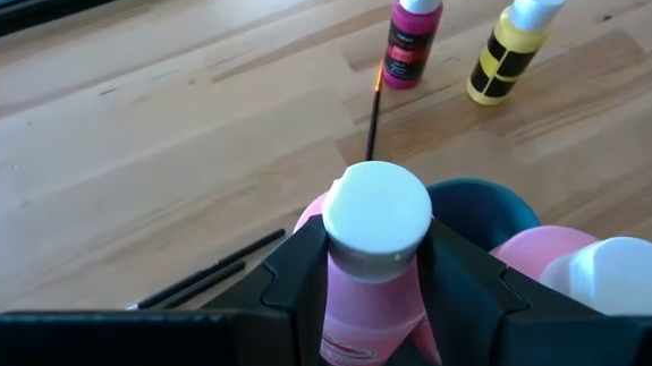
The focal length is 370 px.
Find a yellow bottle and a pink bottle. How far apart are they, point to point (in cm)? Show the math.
Yellow bottle: at (518, 37), depth ≈ 23.6 cm
Pink bottle: at (417, 6), depth ≈ 23.4 cm
Offset across the image ≈ 6.9 cm
Depth offset = 23.6 - 23.4 = 0.2 cm
Straight-line distance = √(offset across the image² + depth offset²) = √(6.9² + 0.2²) = 6.9 cm
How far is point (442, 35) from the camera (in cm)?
33.4
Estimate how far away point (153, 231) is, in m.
0.260
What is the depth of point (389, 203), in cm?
9.3
